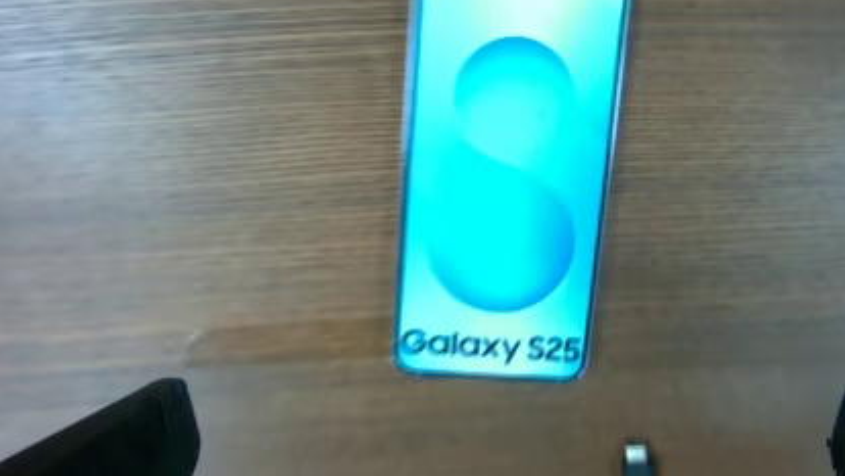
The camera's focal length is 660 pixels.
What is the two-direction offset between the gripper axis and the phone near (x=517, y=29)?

0.1 cm left; 2.1 cm up

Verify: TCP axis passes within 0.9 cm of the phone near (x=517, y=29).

nope

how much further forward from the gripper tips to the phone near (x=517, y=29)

14.8 cm

